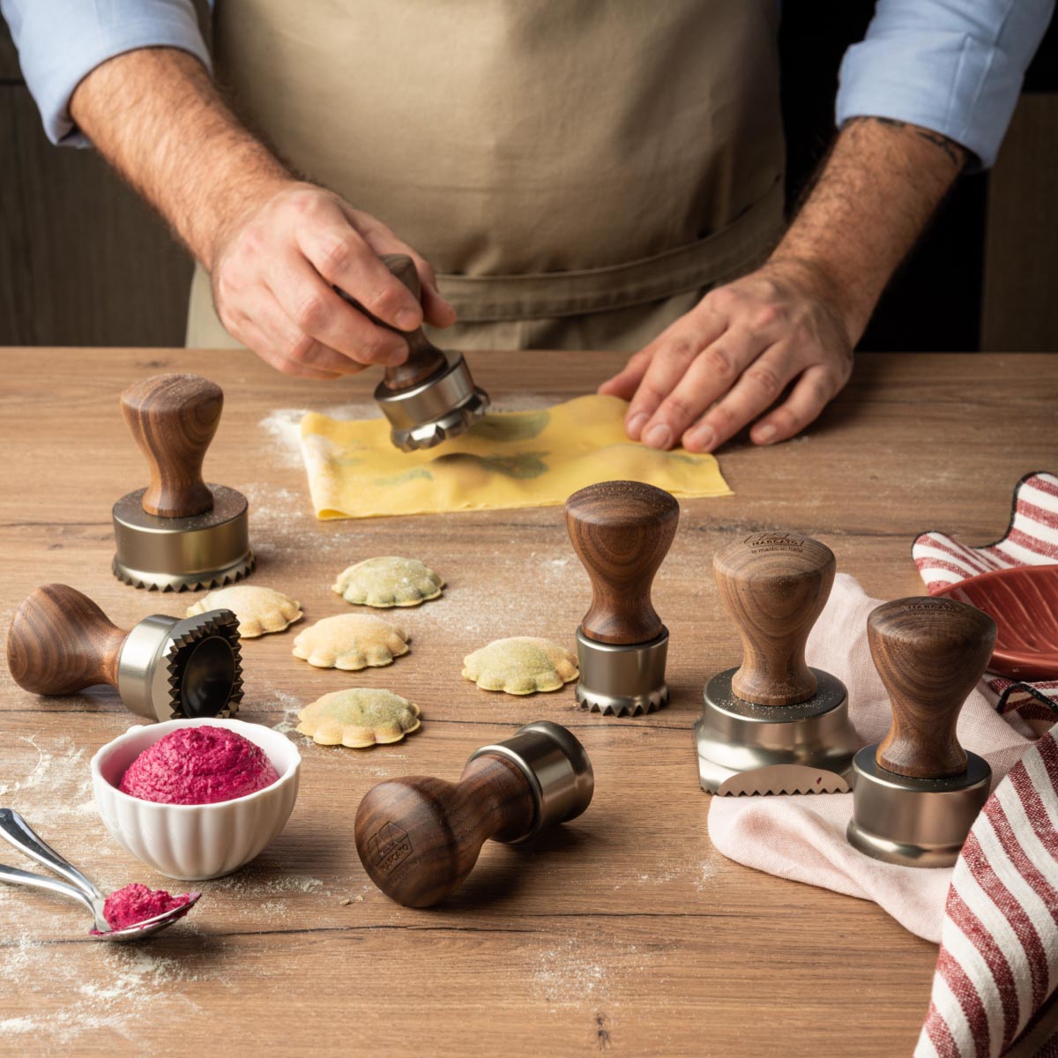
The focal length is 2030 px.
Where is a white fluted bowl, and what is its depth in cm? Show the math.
Position in the image: (196, 823)
Edge pixels: (96, 806), (293, 806)
Size in pixels = 293 - 96 = 197 px
Physical size: about 8.5 cm
Distance = focal length * physical size / size in pixels = 2030 * 8.5 / 197 = 87.6 cm
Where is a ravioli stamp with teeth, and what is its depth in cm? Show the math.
Position in the image: (774, 678)
Edge pixels: (774, 532), (774, 793)
Size in pixels = 793 - 532 = 261 px
Physical size: about 12.2 cm
Distance = focal length * physical size / size in pixels = 2030 * 12.2 / 261 = 94.9 cm
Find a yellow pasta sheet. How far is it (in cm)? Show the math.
Position in the image: (492, 461)
Edge pixels: (308, 471), (708, 455)
Size in pixels = sqrt((708 - 308)^2 + (471 - 455)^2) = 400 px
Physical size: about 27.5 cm
Distance = focal length * physical size / size in pixels = 2030 * 27.5 / 400 = 139.6 cm
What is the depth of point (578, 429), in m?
1.468
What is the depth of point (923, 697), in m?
0.872
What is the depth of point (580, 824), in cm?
94.0
